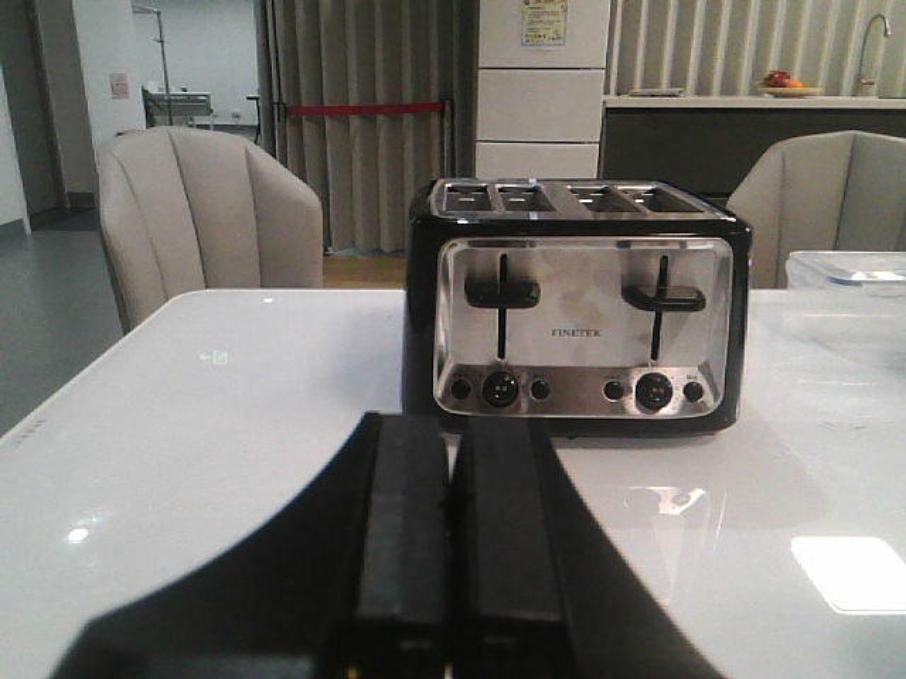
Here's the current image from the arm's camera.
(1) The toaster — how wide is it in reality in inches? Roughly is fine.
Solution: 10 inches
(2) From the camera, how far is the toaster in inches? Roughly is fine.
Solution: 20 inches
